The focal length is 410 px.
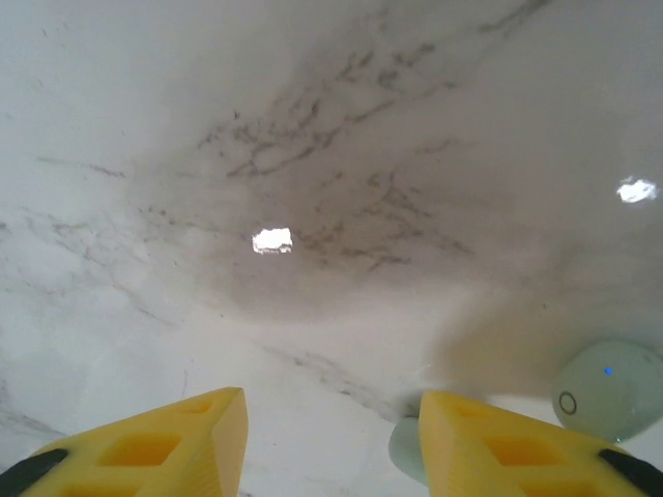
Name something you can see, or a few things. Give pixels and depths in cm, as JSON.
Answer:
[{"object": "pale green earbud", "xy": [404, 451], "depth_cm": 10.7}]

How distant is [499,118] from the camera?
63 mm

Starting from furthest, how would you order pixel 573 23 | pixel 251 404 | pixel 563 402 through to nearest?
pixel 251 404 → pixel 563 402 → pixel 573 23

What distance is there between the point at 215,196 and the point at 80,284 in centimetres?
6.5

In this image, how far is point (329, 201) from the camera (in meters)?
0.080

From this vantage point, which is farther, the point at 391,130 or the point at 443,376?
the point at 443,376

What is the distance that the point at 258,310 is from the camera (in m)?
0.104

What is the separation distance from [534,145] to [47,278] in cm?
13.8

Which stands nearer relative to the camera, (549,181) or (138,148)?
(549,181)

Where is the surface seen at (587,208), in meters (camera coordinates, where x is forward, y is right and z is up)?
(0.066, 0.042, 0.007)

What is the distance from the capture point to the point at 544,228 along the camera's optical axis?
0.070m

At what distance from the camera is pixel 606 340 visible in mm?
78

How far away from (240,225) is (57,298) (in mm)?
82

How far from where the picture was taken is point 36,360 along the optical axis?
0.532 ft

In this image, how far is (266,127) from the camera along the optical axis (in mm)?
76

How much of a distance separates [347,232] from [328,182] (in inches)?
0.44

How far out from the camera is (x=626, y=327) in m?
0.076

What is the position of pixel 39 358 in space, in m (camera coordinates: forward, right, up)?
(0.160, -0.115, -0.042)
